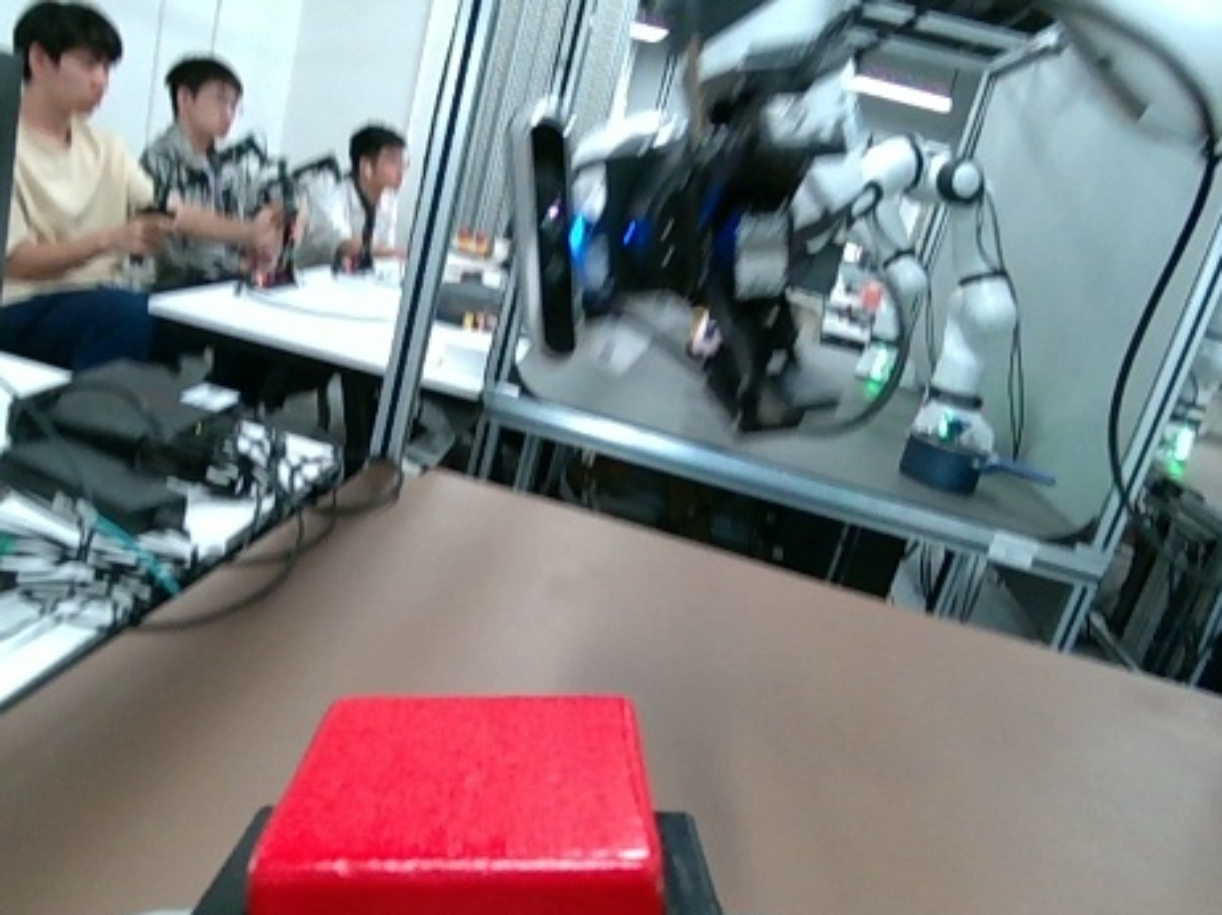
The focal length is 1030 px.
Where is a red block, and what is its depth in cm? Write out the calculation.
Position in the image: (456, 881)
Edges: (249, 899), (659, 899)
Apparent size = 659 - 249 = 410 px
Physical size ~ 4.7 cm
Distance = focal length * physical size / apparent size = 1030 * 4.7 / 410 = 11.8 cm
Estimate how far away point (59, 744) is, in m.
0.672
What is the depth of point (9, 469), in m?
1.054
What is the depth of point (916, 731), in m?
1.001
